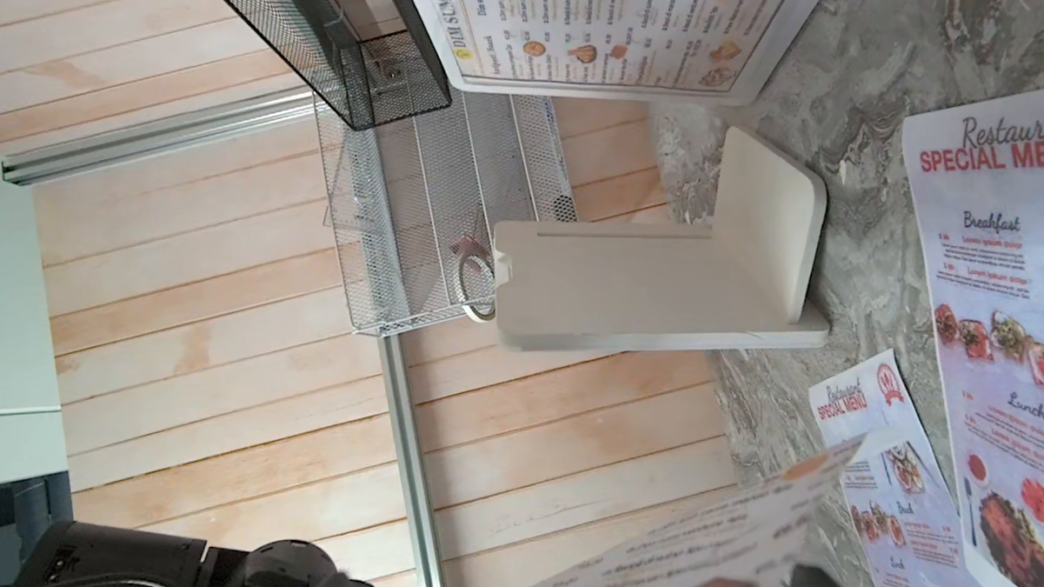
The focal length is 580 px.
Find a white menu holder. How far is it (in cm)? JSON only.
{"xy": [615, 289], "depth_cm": 41.4}
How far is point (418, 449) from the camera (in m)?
0.816
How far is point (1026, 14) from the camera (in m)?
0.190
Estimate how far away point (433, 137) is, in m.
0.782
